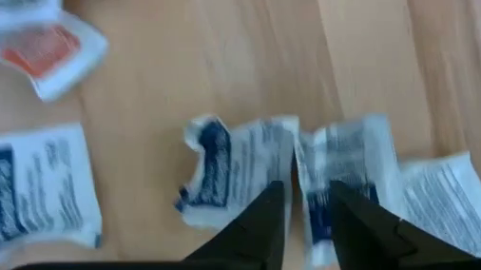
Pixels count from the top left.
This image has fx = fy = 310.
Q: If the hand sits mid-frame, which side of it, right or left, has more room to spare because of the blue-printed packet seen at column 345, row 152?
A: left
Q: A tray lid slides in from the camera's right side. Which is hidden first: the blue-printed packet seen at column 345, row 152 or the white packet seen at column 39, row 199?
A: the blue-printed packet
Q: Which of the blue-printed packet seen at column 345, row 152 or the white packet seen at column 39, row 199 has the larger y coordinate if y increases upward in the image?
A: the blue-printed packet
